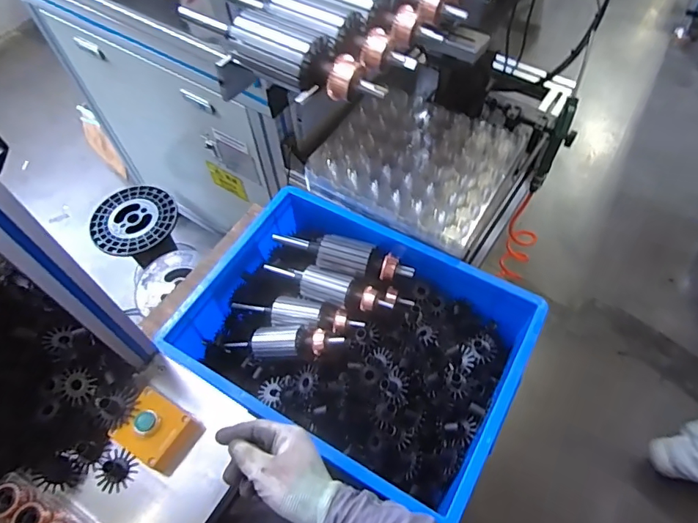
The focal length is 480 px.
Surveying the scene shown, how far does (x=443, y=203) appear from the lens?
781mm

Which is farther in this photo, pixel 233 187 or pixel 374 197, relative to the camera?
pixel 233 187

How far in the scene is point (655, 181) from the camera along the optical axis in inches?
69.85

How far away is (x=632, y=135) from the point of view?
1.88m

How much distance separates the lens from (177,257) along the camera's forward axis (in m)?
1.24

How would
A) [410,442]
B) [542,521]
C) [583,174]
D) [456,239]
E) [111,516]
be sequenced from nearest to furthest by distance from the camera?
1. [111,516]
2. [410,442]
3. [456,239]
4. [542,521]
5. [583,174]

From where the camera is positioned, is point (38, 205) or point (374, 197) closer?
point (374, 197)

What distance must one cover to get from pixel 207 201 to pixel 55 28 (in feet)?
1.96

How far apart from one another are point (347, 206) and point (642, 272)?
3.615ft

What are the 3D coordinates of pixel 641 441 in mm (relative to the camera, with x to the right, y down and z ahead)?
(717, 440, 1182)

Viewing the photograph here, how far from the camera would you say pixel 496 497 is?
1.30m

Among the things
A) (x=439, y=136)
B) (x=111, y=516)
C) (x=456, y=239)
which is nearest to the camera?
(x=111, y=516)

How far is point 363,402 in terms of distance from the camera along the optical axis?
692mm

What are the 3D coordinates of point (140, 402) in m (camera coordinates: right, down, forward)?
(-0.265, 0.179, 0.613)

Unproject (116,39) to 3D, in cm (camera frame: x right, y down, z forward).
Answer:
(-56.1, -53.6, 116.4)

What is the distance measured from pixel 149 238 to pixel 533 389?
3.742 ft

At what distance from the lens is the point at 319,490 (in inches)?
18.23

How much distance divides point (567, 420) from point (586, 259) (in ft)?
1.74

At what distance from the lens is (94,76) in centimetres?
123.6

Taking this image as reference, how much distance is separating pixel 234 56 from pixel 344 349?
455 mm

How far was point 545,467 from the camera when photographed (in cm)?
128.4

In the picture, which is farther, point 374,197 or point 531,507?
point 531,507

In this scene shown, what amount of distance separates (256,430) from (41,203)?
1672mm
